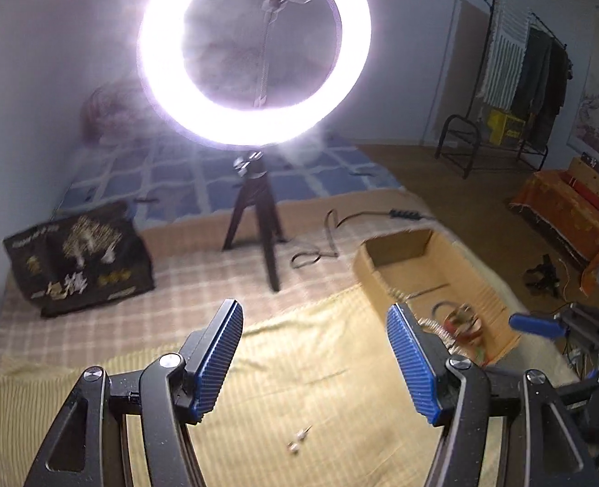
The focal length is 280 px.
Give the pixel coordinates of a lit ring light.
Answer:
[254, 44]

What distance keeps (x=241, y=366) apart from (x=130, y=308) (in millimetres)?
195

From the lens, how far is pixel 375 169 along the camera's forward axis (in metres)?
0.82

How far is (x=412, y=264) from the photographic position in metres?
0.48

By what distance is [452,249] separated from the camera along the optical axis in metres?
0.44

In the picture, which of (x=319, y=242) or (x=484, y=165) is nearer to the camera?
(x=319, y=242)

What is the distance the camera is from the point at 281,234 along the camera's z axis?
0.50 metres

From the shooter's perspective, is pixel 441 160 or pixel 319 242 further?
pixel 441 160

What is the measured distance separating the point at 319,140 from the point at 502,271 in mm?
948

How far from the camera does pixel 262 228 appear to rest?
1.301 feet

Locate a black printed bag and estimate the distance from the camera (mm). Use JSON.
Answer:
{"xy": [79, 257], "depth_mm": 312}

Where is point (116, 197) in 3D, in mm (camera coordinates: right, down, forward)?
(-473, -115, 605)

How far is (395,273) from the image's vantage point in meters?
0.46

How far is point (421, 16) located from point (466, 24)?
0.48m

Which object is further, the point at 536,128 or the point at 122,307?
the point at 536,128

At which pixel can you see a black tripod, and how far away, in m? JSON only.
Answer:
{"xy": [266, 237], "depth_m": 0.404}

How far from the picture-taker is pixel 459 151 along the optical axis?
6.630 ft

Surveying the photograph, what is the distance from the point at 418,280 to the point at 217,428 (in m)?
0.38

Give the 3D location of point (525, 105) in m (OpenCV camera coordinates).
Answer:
(1.784, -1.085, 1.473)

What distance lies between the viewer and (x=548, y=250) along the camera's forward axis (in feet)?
3.68
